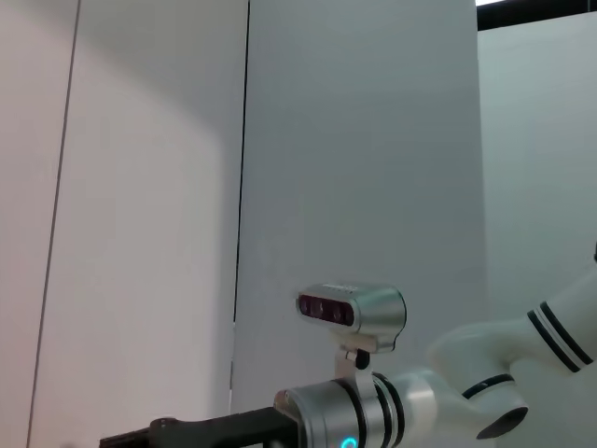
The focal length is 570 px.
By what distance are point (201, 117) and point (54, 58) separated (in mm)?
291

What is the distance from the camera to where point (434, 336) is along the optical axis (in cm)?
82.9

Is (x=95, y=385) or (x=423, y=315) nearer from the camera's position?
(x=95, y=385)

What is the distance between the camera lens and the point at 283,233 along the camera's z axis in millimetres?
946

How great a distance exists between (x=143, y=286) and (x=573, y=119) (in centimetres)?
204.6

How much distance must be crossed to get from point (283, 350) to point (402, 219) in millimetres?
279

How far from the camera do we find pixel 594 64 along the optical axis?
2.253 meters

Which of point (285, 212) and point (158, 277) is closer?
point (158, 277)

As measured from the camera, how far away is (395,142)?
912 mm

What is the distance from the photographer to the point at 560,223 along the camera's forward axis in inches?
86.04

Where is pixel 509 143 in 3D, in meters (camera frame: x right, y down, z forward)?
(0.872, -0.333, 2.296)

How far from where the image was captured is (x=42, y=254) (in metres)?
0.579

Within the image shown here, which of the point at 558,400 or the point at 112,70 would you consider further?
the point at 558,400

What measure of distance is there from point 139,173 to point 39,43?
0.195 meters

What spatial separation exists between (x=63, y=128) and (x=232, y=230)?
38.1cm

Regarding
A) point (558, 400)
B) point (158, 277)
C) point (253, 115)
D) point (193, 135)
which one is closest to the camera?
point (158, 277)

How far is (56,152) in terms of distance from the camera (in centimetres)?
60.4

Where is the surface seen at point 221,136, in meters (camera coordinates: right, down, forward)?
(-0.116, -0.147, 0.934)

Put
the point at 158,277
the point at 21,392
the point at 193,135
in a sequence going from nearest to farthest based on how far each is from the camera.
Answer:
1. the point at 21,392
2. the point at 158,277
3. the point at 193,135

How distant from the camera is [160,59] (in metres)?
0.790

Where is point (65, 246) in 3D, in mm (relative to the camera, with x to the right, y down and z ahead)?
(-241, 22, 609)

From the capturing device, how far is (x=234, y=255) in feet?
3.124

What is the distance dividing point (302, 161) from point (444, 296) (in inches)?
12.62
